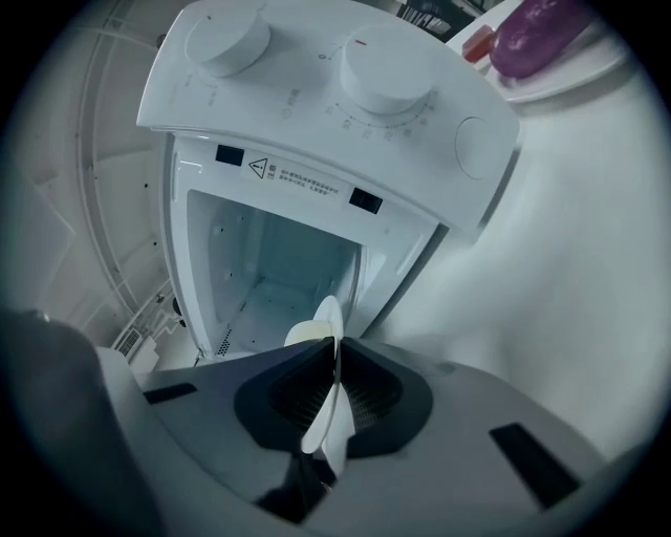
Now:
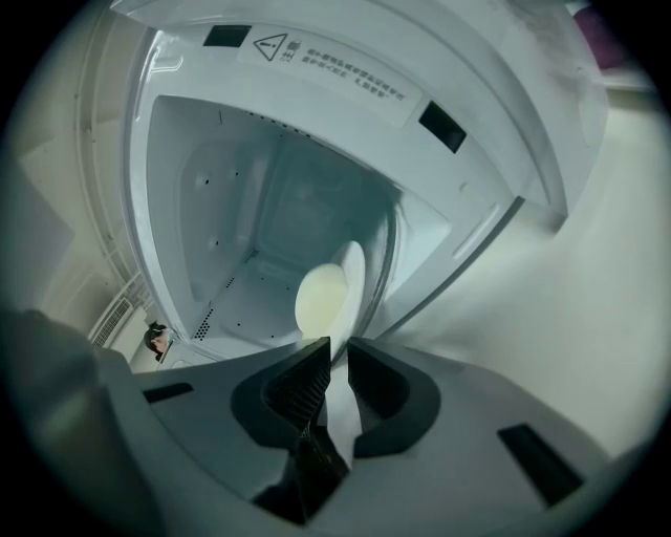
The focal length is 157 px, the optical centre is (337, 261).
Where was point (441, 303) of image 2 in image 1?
[402, 305]
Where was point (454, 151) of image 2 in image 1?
[375, 213]
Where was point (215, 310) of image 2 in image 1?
[233, 330]
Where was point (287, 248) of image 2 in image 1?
[289, 272]
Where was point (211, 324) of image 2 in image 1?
[231, 342]
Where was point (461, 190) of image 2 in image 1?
[387, 232]
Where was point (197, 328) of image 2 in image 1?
[219, 346]
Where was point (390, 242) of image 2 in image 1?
[357, 263]
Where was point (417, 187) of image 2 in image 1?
[356, 238]
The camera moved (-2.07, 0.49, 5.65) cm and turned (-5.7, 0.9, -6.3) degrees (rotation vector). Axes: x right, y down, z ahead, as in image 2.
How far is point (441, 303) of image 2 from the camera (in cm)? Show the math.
Match in image 1: (402, 305)
Lens distortion: too large to triangulate
Depth ≈ 11.3 cm
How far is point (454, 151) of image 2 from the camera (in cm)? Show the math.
Match in image 1: (375, 213)
Lens distortion: too large to triangulate
Depth ≈ 5.2 cm
